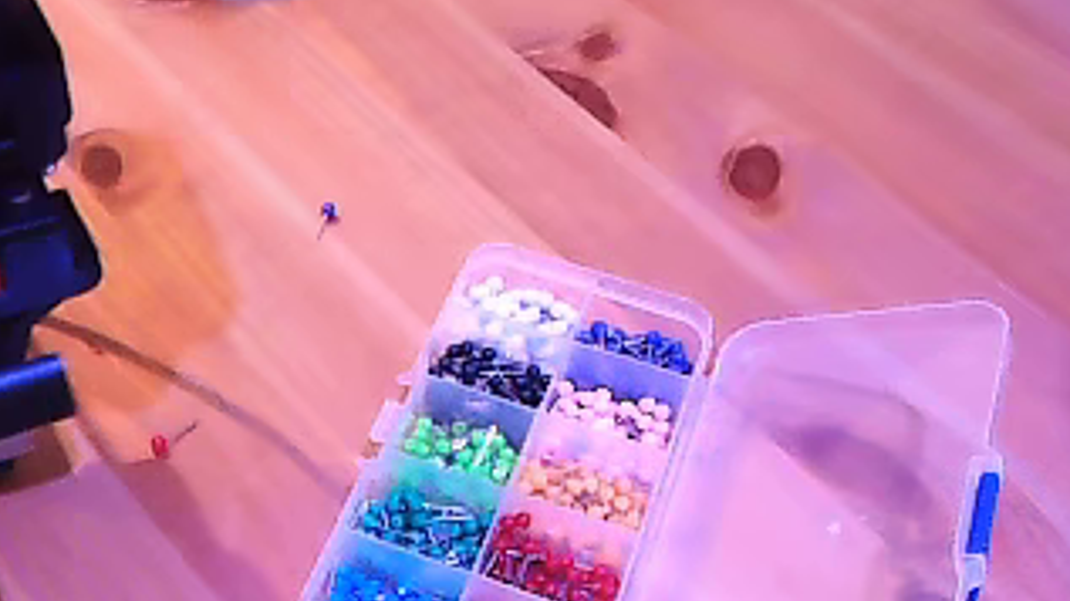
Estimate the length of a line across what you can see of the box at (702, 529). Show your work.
Real size ≈ 13.2 cm
Endpoints: (353, 489), (984, 563)
Size in the image = √((984 − 353)² + (563 − 489)²) = 635 px
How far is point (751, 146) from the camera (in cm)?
44.2
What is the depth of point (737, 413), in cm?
38.0
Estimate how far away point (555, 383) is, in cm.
37.3
